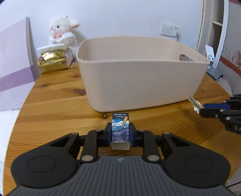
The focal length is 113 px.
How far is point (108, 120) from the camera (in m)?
0.22
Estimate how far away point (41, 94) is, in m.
0.28
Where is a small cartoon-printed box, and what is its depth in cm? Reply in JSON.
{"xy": [120, 120], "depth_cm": 13.9}
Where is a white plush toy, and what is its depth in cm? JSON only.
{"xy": [63, 34], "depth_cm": 39.7}
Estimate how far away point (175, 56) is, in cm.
33.7
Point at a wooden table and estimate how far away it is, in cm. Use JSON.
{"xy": [52, 113], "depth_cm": 23.0}
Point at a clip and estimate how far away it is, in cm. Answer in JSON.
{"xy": [194, 103], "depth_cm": 18.2}
